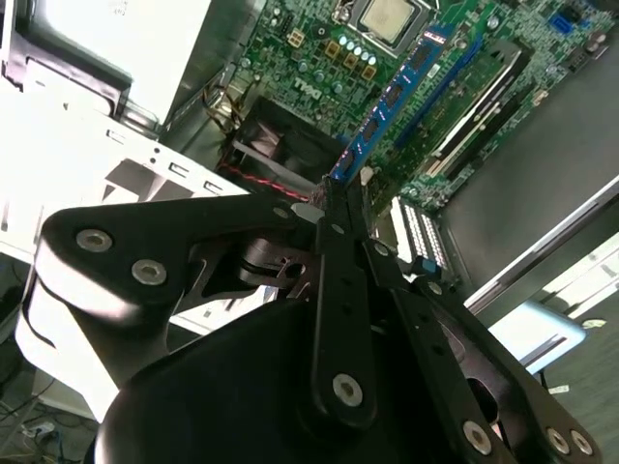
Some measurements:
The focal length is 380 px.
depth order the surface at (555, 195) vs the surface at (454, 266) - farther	surface at (454, 266)
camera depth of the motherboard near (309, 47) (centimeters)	32.2
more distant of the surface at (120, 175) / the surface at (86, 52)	surface at (120, 175)
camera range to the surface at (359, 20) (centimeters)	30.5
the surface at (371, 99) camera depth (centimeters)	34.4
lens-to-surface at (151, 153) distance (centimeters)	21.8
